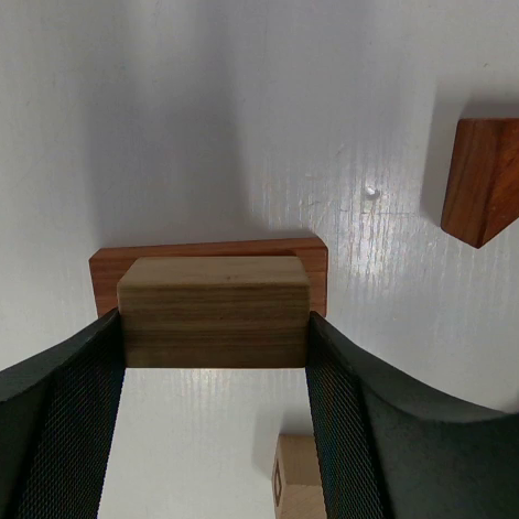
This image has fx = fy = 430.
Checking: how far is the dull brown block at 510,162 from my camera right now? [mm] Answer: Approximately 134 millimetres.
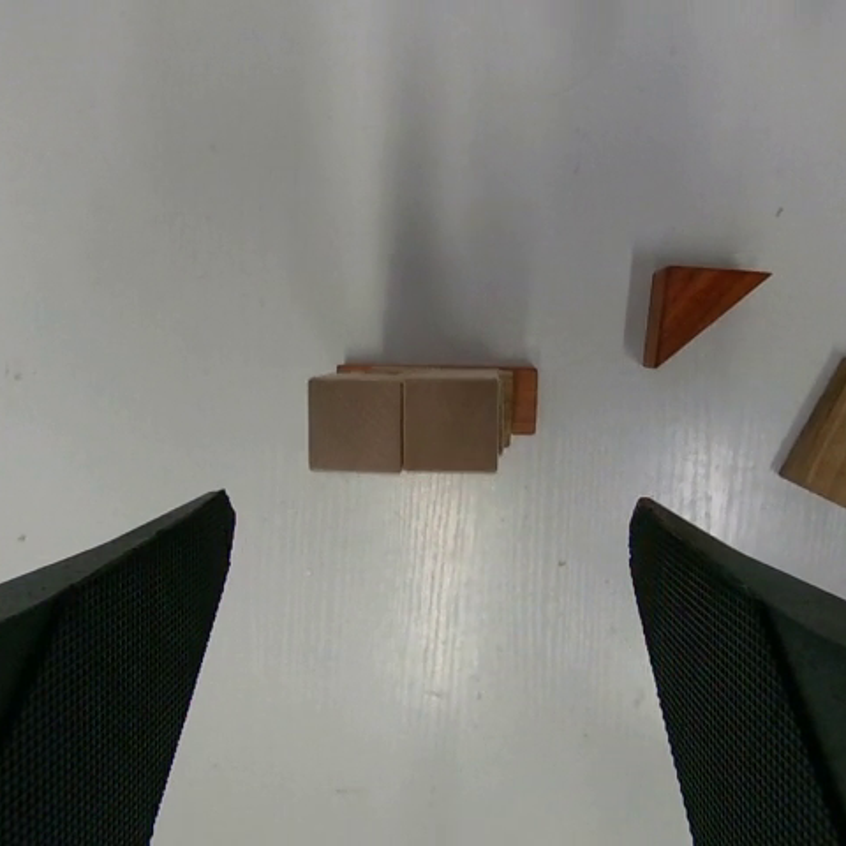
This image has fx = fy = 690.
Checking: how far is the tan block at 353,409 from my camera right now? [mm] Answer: Approximately 219 millimetres.
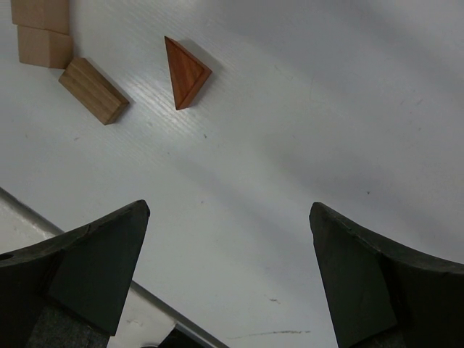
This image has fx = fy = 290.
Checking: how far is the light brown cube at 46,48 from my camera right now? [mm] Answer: Approximately 243 millimetres.
